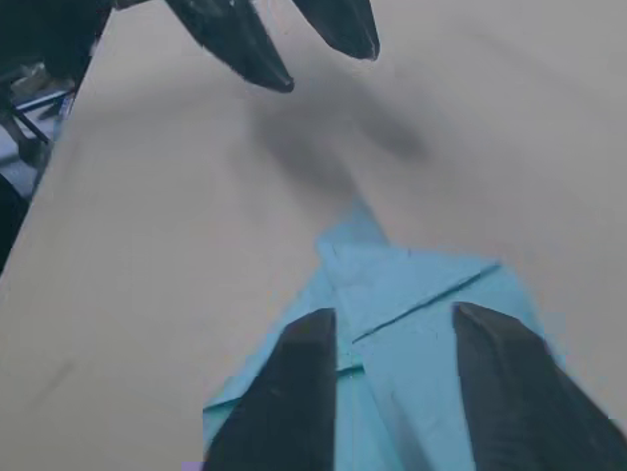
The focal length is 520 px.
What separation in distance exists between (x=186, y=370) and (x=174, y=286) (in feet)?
0.123

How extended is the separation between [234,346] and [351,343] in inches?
1.45

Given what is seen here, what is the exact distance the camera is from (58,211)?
24.7cm

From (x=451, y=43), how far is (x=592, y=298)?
17.4 cm

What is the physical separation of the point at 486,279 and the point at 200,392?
0.298ft

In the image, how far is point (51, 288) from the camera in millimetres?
205

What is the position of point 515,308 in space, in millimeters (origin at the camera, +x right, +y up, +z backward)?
(58, -21, -144)

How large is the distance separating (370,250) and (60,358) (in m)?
0.110

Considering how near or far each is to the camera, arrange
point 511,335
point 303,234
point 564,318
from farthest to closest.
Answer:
point 303,234, point 564,318, point 511,335

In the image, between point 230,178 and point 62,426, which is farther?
point 230,178

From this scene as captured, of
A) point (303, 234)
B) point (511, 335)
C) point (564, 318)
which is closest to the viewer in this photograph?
point (511, 335)

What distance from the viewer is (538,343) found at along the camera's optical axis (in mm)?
74

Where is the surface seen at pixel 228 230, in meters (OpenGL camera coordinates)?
(-0.032, 0.002, -0.202)

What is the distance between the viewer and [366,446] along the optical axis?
0.130 meters

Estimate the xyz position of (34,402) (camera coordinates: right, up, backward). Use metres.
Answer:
(-0.088, -0.053, -0.166)

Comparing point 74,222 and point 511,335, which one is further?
point 74,222

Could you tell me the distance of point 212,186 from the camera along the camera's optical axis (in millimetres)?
226

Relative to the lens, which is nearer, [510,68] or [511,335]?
[511,335]

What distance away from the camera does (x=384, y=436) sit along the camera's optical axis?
5.14 inches

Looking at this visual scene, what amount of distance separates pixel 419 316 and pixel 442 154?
0.080 m

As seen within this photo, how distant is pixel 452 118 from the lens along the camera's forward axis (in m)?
0.221

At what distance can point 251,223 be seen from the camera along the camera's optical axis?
20.2cm

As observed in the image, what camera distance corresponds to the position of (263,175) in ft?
0.730
